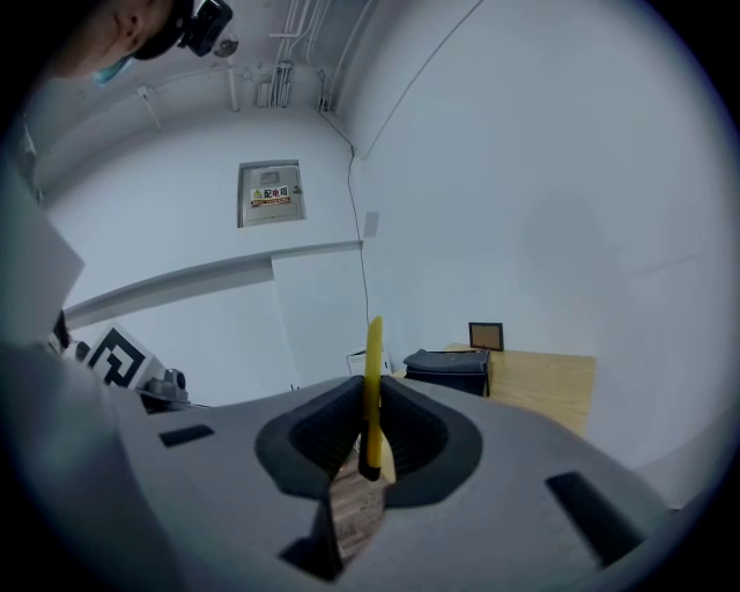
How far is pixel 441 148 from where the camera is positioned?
60.7 cm

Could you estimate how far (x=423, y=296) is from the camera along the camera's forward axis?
925 mm

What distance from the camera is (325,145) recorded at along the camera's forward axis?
1.21 metres

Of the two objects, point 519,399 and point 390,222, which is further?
point 390,222

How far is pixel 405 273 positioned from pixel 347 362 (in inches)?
28.35

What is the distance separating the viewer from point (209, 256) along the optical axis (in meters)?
0.84

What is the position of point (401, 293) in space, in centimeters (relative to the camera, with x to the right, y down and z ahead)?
(20.1, 0.7, 109.5)

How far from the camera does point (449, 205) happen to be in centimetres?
66.6

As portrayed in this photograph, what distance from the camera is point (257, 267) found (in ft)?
3.54

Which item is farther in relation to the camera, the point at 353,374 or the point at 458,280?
the point at 353,374

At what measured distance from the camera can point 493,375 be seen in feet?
1.45

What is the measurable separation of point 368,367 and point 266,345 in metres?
1.21

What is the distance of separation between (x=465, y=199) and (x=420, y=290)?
1.678 ft

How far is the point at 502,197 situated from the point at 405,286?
699 millimetres

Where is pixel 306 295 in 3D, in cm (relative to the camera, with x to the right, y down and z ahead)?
(-41.5, 2.2, 110.4)

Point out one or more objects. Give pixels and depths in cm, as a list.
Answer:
- thin yellow stick [372, 393]: 10.1 cm
- box [449, 370]: 43.1 cm

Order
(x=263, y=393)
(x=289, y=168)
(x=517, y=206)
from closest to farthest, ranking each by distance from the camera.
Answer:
(x=517, y=206) < (x=263, y=393) < (x=289, y=168)

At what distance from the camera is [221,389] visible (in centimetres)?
87.5
